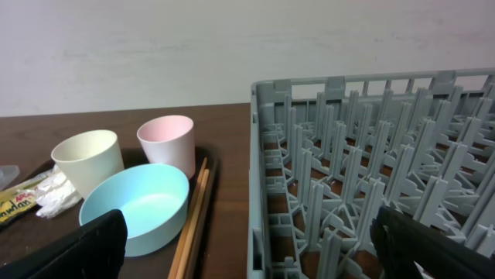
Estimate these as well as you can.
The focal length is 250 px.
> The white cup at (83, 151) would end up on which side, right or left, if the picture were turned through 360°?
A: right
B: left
B
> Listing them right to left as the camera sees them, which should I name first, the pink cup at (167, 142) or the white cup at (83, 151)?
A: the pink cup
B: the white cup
A
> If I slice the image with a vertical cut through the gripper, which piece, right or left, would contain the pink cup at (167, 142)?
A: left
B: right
A
